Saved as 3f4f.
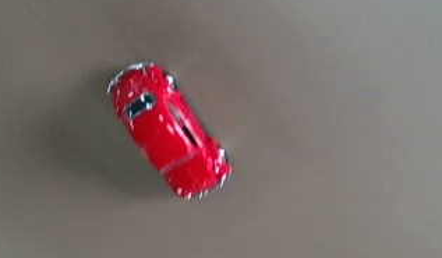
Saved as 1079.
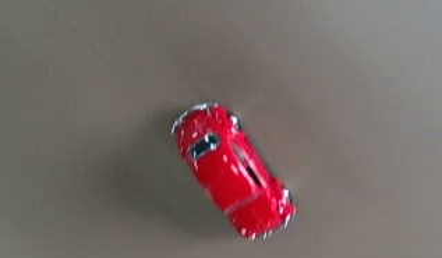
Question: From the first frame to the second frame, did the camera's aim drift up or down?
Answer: Up.

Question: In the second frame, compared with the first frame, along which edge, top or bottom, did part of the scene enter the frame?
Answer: Top.

